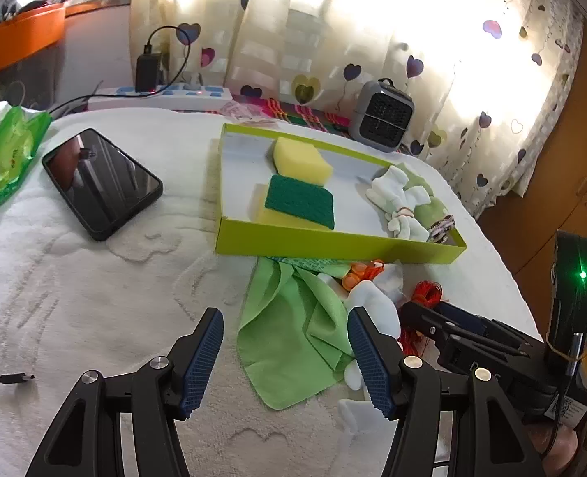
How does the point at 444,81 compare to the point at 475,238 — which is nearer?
the point at 475,238

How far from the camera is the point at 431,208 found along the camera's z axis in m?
0.259

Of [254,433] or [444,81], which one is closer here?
[254,433]

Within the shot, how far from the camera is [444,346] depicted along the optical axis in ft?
0.401

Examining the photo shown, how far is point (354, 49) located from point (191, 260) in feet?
1.691

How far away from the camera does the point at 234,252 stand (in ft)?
0.572

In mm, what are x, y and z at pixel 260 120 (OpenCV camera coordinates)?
(-46, -172, 340)

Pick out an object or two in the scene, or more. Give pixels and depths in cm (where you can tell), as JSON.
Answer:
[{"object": "lime green tray", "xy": [325, 247], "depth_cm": 18.7}, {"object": "power strip", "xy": [162, 97], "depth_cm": 31.5}, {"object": "green packet", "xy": [10, 149]}, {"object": "green cloth", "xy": [293, 328], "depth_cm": 15.9}, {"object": "small grey heater", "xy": [384, 114], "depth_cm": 41.6}, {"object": "black phone", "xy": [100, 181], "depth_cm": 16.9}]

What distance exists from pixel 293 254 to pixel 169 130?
0.752 ft

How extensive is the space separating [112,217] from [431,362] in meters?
0.282

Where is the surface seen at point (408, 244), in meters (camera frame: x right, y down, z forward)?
(0.103, 0.005, 0.211)

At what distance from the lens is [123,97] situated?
28.9 centimetres

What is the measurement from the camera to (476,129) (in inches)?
26.69

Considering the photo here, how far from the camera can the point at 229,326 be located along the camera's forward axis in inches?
5.81

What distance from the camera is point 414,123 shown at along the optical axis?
1.860ft

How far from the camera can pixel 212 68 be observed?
1.309ft

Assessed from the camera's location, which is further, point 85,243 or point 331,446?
point 85,243

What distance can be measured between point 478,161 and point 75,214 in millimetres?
1080
